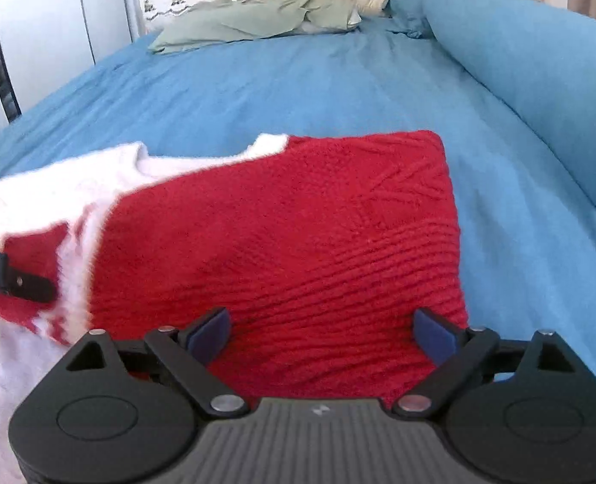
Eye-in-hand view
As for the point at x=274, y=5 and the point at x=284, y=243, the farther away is the point at x=274, y=5.
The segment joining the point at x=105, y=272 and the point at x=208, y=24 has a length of 924 mm.
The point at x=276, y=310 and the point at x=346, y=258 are 46 mm apart.
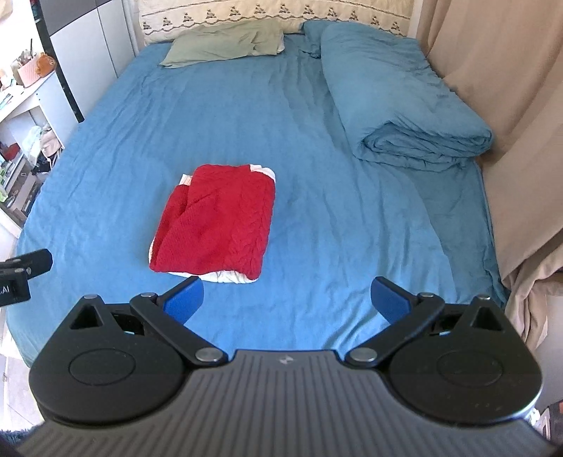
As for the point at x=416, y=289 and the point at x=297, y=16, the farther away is the point at x=297, y=16.
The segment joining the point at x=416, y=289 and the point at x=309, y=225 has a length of 321 mm.
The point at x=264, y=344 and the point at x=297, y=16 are 1675 mm apart.
